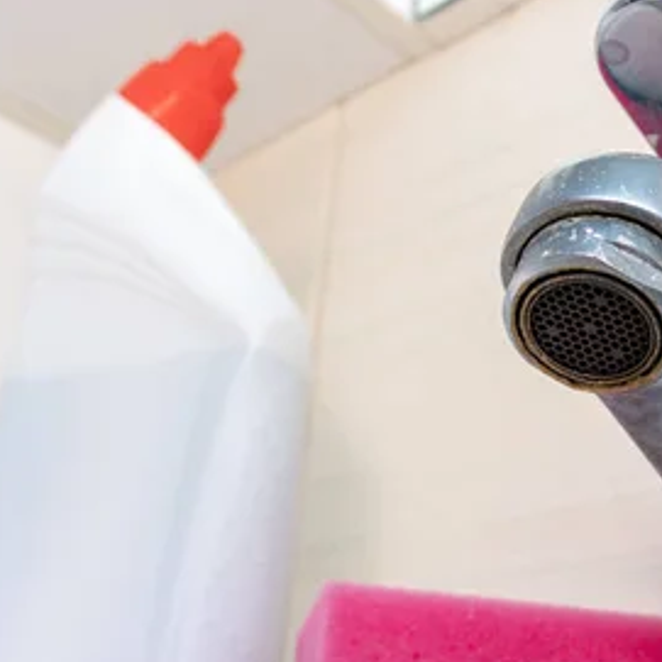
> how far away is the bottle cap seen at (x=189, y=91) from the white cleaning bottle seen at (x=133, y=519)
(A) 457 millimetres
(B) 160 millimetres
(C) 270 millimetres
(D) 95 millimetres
B
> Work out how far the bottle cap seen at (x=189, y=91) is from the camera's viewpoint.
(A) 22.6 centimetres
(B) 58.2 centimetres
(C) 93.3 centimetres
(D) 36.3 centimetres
B
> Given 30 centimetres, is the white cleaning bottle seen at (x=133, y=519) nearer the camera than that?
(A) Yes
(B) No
B
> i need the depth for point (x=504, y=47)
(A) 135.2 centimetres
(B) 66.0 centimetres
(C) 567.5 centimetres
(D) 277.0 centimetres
B
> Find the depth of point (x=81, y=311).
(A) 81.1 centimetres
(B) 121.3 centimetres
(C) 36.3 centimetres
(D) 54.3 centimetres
D
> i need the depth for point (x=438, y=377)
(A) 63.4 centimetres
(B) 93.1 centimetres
A
